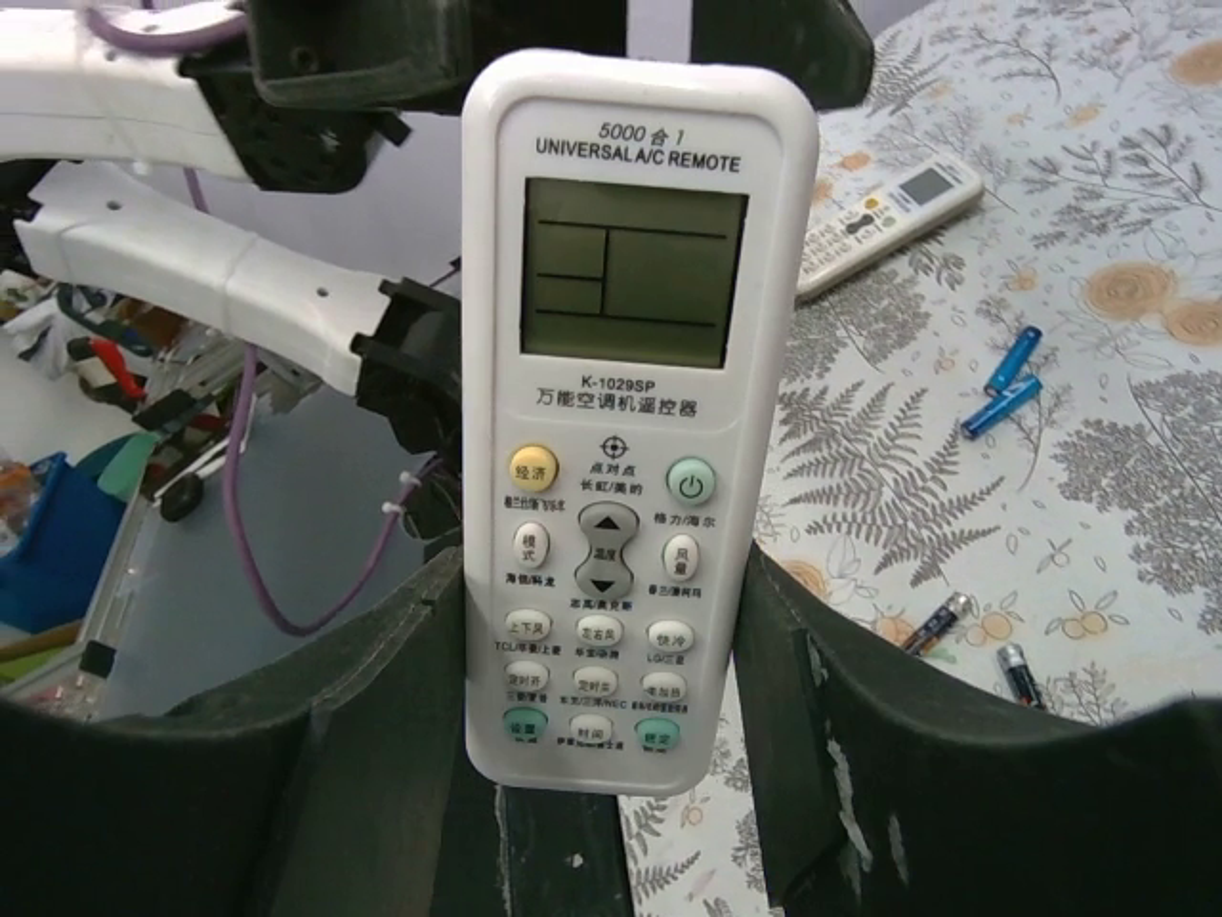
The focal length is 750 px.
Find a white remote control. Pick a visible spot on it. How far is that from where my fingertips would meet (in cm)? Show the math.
Where the fingertips would meet: pixel (604, 563), depth ≈ 14.9 cm
White remote control: pixel (634, 190), depth ≈ 10.2 cm
Forward = object depth − fingertip depth = 10.2 − 14.9 = -4.7 cm
Right of the fingertips ≈ 0.5 cm
Down from the fingertips ≈ -5.7 cm
Distance = √(forward² + right² + down²) = √((-4.7)² + 0.5² + (-5.7)²) = 7.4 cm
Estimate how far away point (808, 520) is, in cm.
40.5
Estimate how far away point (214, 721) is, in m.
0.06
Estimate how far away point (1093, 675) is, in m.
0.30
